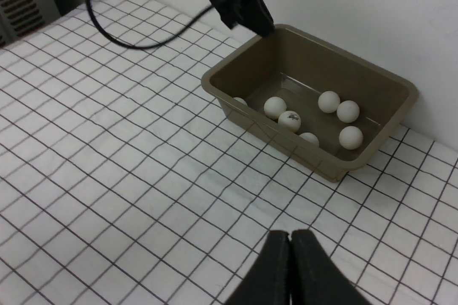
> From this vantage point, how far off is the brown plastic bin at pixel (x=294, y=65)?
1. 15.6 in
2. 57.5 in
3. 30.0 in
3.
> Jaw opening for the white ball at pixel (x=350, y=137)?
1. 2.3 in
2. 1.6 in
2.
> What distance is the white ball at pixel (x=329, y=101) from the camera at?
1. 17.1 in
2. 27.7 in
2.
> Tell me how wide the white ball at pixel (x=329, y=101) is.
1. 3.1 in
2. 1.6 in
2.
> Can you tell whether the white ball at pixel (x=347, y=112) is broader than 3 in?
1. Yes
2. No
2.
